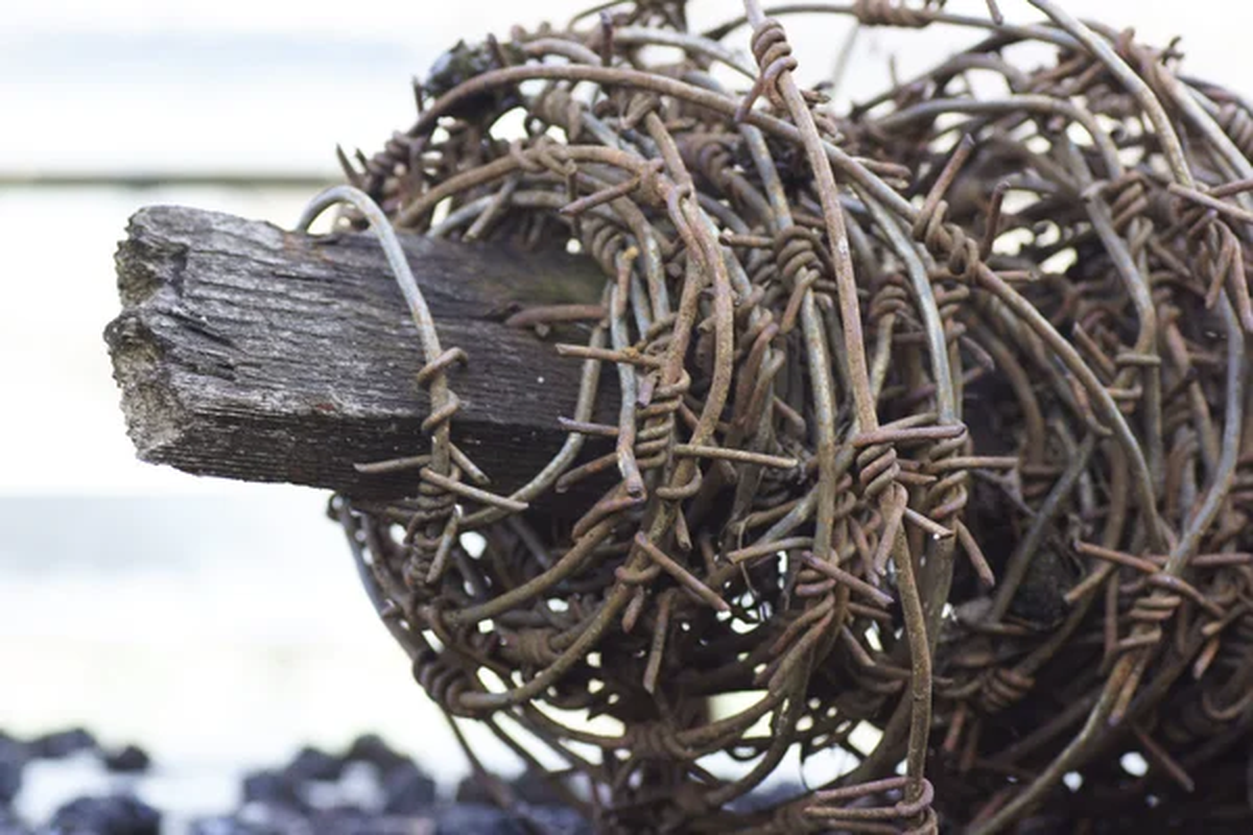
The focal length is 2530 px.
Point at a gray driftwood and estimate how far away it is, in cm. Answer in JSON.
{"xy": [331, 353], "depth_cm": 69.9}
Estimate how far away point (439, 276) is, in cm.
74.6
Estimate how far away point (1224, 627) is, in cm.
76.6
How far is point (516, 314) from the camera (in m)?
0.743
